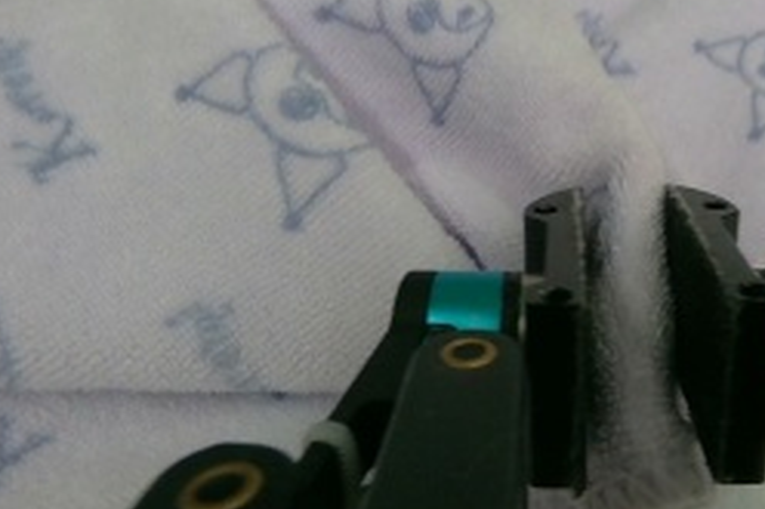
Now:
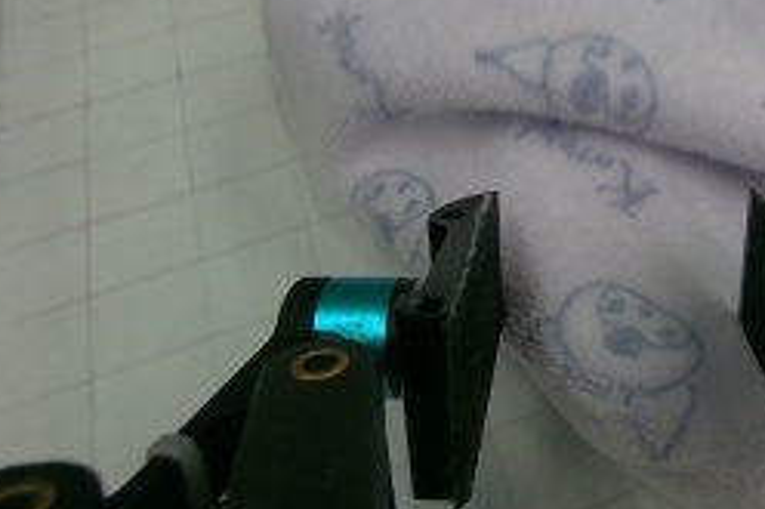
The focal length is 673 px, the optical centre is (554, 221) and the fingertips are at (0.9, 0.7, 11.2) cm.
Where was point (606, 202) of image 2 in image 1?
out of view
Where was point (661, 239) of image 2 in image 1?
out of view
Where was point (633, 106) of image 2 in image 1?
out of view
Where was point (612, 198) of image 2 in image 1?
out of view
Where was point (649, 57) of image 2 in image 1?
[1, 290]
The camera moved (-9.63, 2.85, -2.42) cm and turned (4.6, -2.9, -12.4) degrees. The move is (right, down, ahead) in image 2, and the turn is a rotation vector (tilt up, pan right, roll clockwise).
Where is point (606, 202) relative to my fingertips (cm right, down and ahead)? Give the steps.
Match in image 1: out of view, so can't triangulate
Estimated depth ≈ 12.5 cm
Right of the camera = (x - centre x) × depth / focal length = (606 - 554) × 12.5 / 673 = 1.0 cm
Down from the camera = (y - centre y) × depth / focal length = (202 - 221) × 12.5 / 673 = -0.4 cm
Offset = (right, down, depth) - fingertips = (1.0, -0.4, 12.5) - (0.9, 0.7, 11.2) = (0.1, -1.1, 1.3) cm
Would closing now pinch that exact spot? no
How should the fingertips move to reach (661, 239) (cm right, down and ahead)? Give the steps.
Match in image 1: out of view, so can't triangulate
Estimated depth ≈ 12.1 cm
Right of the camera = (x - centre x) × depth / focal length = (661 - 554) × 12.1 / 673 = 1.9 cm
Down from the camera = (y - centre y) × depth / focal length = (239 - 221) × 12.1 / 673 = 0.3 cm
Offset = (right, down, depth) - fingertips = (1.9, 0.3, 12.1) - (0.9, 0.7, 11.2) = (1.0, -0.4, 0.9) cm
Would closing now pinch that exact spot? maybe
